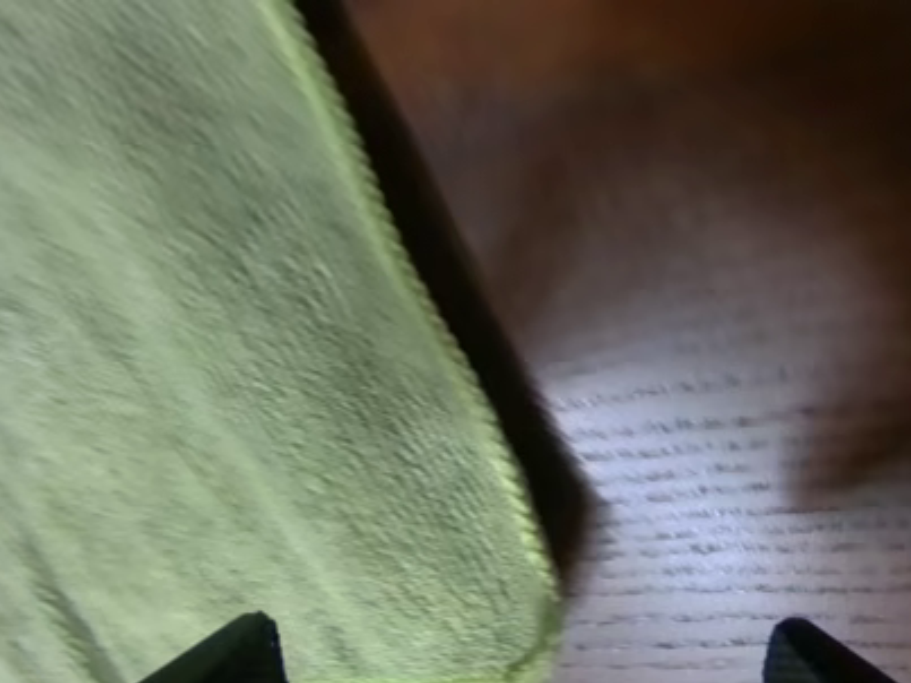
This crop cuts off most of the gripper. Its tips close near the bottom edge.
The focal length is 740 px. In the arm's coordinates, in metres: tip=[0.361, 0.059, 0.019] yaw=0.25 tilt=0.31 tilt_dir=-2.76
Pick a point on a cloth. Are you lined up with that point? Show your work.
Cloth: pixel (150, 430)
Going straight down, the gripper lands at: (574, 535)
Offset right in the picture ≈ -0.087 m
Offset up in the picture ≈ 0.005 m
Picture right, in the arm's axes = (cos(yaw), sin(yaw)) = (cos(0.25), sin(0.25)) = (0.969, 0.247)
Picture up, in the arm's axes = (-sin(yaw), cos(yaw)) = (-0.247, 0.969)
Move = offset right * picture right + offset up * picture up = -0.087 * (0.969, 0.247) + 0.005 * (-0.247, 0.969) = (-0.086, -0.017) m
Target = tip + move = (0.361, 0.059) + (-0.086, -0.017) = (0.275, 0.042) m
Distance to move = sqrt((-0.086)^2 + (-0.017)^2) = 0.088 m
Lined up (within 0.02 m)? 0.088 >= 0.02, so no
